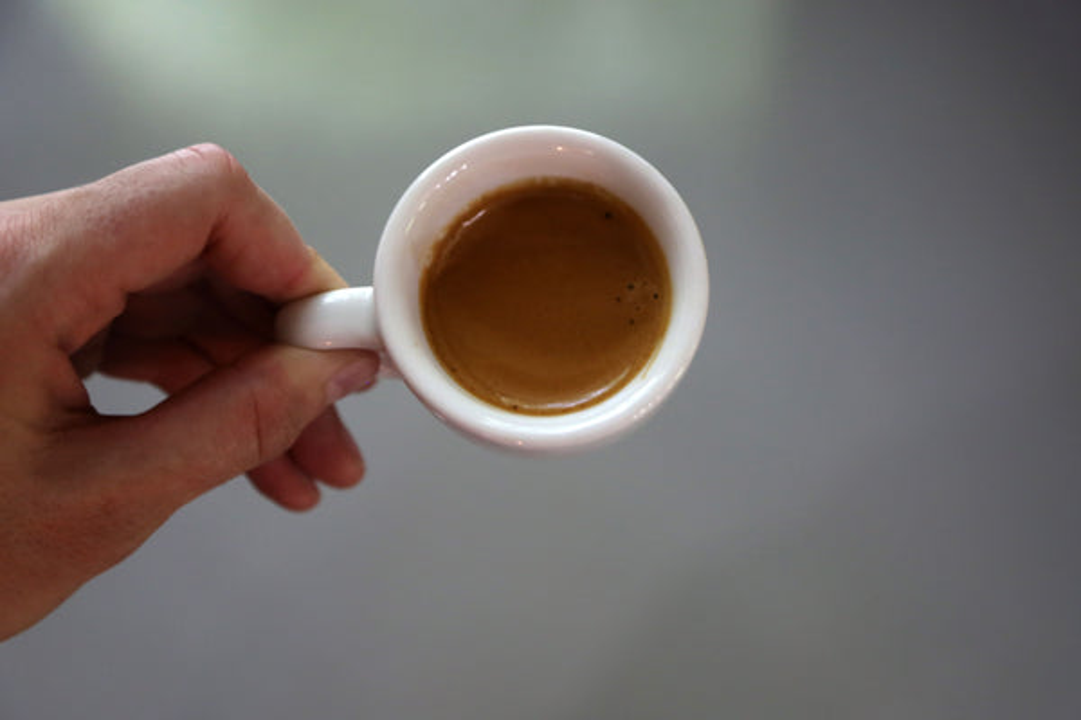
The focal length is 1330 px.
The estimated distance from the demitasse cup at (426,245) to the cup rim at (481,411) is 0.042 m.
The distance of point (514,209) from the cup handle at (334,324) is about 0.049 m.
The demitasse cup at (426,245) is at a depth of 0.275 m.
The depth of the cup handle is 0.264 m.
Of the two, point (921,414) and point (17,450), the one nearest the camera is point (17,450).
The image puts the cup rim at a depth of 0.252 m.
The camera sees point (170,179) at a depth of 0.260 m.
